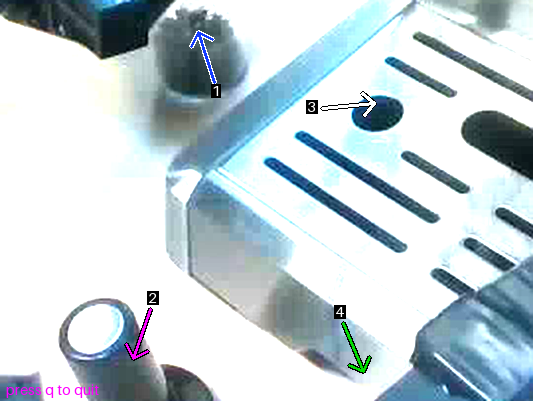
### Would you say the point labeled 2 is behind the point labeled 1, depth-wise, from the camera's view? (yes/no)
no

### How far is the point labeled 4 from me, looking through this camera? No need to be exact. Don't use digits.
three hundred ninety-four millimetres

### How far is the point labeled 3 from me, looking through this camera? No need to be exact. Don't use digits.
four hundred thirty-five millimetres

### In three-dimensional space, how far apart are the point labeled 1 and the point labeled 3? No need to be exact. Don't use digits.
one hundred four millimetres

